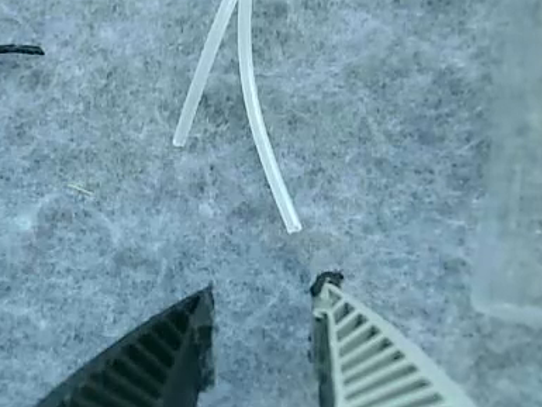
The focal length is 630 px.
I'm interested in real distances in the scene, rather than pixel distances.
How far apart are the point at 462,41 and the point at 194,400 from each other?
0.303ft

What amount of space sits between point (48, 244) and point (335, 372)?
0.075 m

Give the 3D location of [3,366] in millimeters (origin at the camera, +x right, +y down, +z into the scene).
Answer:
(-61, 37, 142)

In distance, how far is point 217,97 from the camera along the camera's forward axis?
14.3cm

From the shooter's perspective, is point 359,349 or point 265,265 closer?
point 359,349

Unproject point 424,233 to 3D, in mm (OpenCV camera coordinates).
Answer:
(32, 6, 135)

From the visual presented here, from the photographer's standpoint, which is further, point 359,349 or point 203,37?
point 203,37

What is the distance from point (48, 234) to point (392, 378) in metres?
0.084

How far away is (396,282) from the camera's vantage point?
135mm

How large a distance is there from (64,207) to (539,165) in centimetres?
10.3

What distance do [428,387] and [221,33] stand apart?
0.288ft

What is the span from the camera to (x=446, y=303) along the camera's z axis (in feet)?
0.437

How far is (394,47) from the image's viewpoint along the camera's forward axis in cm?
14.0

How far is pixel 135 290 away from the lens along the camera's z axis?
14.1cm

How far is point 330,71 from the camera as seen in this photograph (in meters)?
0.141

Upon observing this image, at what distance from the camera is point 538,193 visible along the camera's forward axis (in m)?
0.133

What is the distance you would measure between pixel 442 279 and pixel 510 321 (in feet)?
0.050

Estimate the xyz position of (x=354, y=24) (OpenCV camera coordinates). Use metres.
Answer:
(0.018, -0.039, 0.141)

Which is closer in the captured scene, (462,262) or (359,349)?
(359,349)

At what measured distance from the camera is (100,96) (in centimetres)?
14.6

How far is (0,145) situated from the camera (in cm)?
14.7
